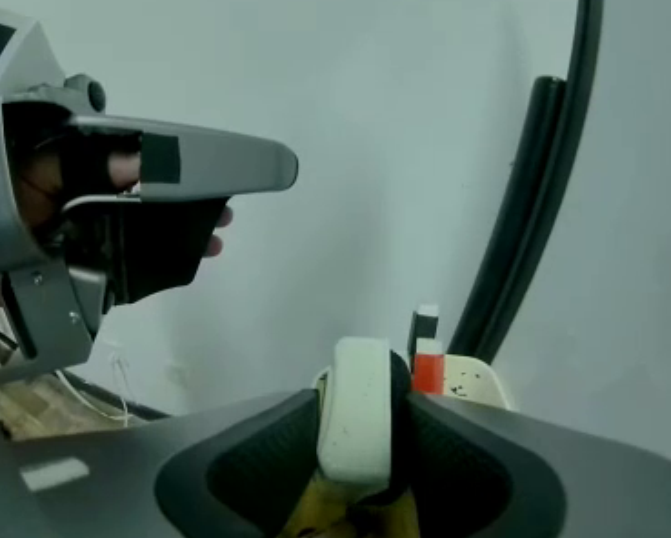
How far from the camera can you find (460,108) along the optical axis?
0.402 metres

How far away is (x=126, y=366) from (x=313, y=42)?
3.288ft

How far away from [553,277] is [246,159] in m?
0.154

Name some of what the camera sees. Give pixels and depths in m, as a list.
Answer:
- white eraser [360,417]: 0.097 m

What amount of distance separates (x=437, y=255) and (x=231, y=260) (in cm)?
41.9

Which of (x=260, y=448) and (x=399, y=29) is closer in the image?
(x=260, y=448)

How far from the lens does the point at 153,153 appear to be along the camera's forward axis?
9.4cm

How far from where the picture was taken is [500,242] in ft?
0.460

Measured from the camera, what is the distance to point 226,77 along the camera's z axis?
1.415 ft

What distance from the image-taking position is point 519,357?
4.72 inches

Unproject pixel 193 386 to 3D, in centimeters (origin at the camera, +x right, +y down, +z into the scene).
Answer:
(-41.8, 33.9, 73.9)

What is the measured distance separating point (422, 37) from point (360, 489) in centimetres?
57.3

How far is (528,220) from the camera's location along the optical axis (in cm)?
12.4

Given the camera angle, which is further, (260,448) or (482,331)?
(482,331)

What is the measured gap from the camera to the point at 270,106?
0.445m

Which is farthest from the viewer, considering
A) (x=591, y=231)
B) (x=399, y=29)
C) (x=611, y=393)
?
(x=399, y=29)

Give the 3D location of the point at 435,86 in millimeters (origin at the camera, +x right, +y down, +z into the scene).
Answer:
(164, -316, 396)

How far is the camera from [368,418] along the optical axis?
96mm
